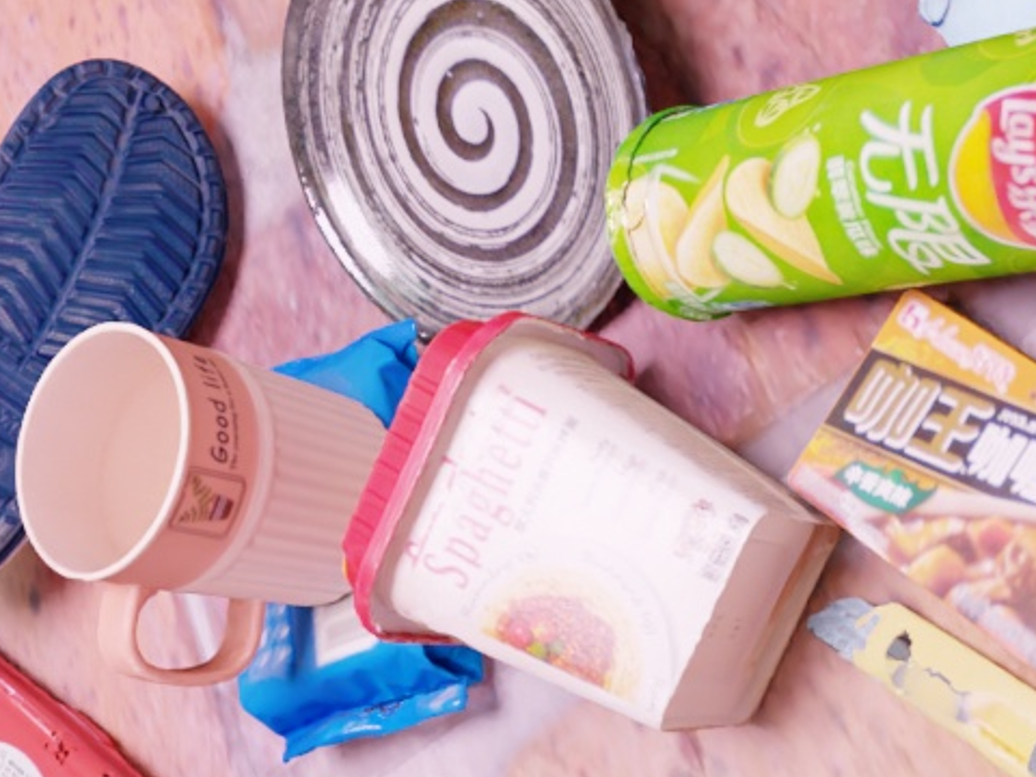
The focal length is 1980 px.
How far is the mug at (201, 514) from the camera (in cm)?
67.7
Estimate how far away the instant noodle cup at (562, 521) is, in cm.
64.5
